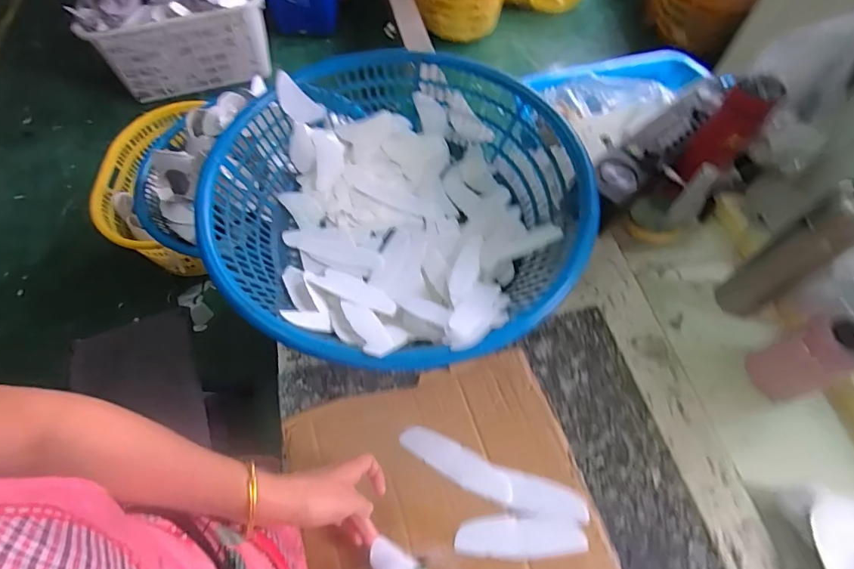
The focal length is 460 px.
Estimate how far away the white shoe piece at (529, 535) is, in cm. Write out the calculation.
Edges: (455, 535), (588, 542)
Actual size: about 14.4 cm
Apparent size = sqrt((588 - 455)^2 + (542 - 535)^2) = 133 px
Depth = focal length * actual size / apparent size = 460 * 14.4 / 133 = 49.8 cm
